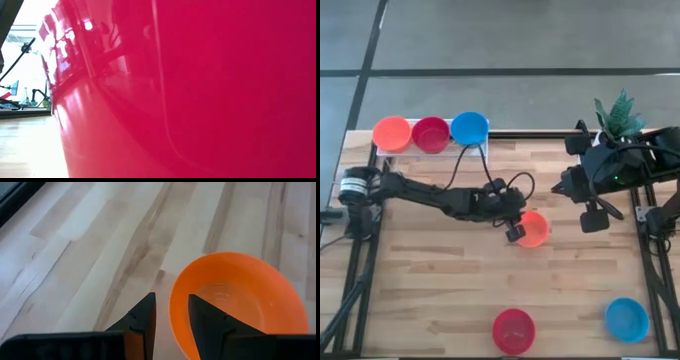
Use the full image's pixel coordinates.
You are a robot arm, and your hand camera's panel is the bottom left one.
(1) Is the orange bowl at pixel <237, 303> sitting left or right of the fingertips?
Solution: right
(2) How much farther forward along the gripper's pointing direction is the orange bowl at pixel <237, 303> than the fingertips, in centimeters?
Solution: 6.5
